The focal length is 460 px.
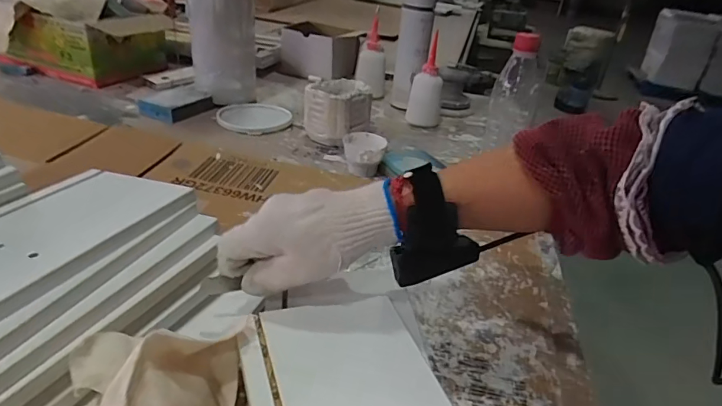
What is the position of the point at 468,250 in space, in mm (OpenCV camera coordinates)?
(89, 39, 374)

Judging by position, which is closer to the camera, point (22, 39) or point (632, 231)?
point (632, 231)

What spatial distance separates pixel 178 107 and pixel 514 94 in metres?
0.521

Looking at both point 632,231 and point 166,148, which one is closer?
point 632,231

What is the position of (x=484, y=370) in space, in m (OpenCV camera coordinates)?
(0.104, 0.140, 0.378)

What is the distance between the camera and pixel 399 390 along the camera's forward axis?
30.1 cm

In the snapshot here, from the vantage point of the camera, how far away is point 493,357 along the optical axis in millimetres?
391

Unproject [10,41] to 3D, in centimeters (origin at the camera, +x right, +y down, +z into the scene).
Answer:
(-60.9, -28.1, 86.5)

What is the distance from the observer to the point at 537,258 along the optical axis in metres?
0.519

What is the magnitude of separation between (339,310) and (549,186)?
0.179 meters

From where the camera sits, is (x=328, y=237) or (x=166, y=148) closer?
(x=328, y=237)

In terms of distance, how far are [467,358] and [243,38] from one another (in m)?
0.685

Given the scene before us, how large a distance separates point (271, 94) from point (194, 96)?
0.179m

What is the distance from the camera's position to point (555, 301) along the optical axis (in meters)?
0.469

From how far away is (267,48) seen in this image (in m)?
1.234

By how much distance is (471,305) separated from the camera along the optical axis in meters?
0.445

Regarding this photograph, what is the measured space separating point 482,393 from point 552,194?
167 mm

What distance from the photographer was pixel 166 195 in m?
0.424

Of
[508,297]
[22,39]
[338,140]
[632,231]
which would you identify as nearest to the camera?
[632,231]

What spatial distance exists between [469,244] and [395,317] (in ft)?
0.281

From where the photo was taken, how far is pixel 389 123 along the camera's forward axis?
35.16 inches

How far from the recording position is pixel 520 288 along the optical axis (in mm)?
472

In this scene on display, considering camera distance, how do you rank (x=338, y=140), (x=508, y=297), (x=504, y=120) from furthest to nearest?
(x=338, y=140) → (x=504, y=120) → (x=508, y=297)
